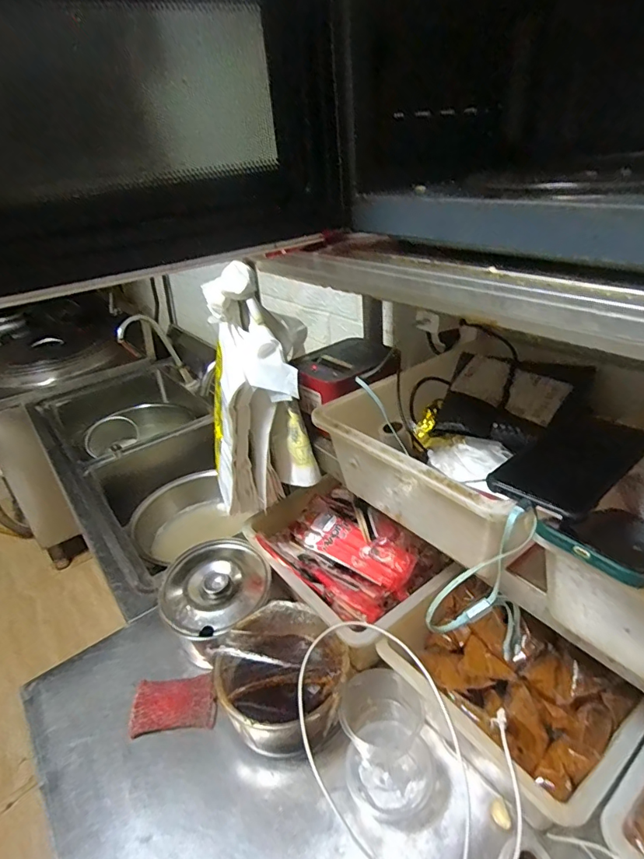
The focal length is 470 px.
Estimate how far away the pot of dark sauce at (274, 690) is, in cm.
65.0
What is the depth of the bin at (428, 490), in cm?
59.6
